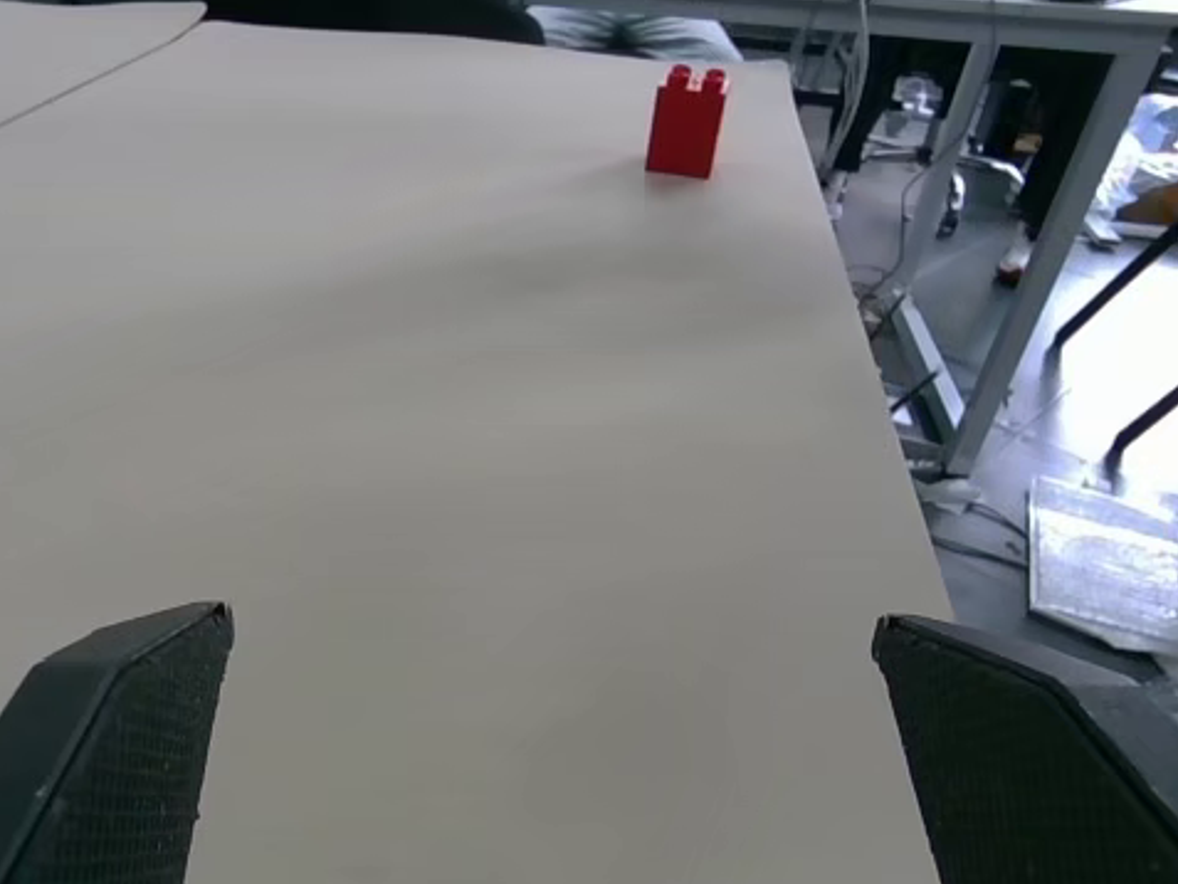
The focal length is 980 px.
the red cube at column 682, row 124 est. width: 1.4 inches
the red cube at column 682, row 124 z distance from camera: 19.0 inches
